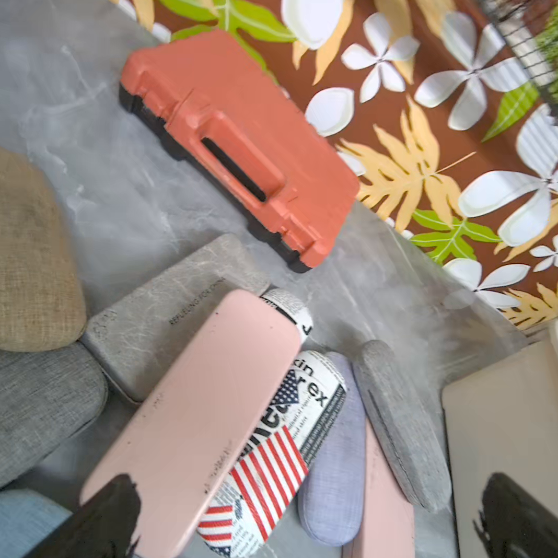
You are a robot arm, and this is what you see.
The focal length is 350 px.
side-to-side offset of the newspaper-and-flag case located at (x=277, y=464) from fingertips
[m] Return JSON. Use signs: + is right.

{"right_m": -0.023}

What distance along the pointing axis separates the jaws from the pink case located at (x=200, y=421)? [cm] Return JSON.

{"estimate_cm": 10.6}

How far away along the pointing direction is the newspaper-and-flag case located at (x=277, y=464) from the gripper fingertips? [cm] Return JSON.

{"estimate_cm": 12.0}

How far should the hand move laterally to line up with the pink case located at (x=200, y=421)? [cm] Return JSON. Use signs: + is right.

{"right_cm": -7.0}

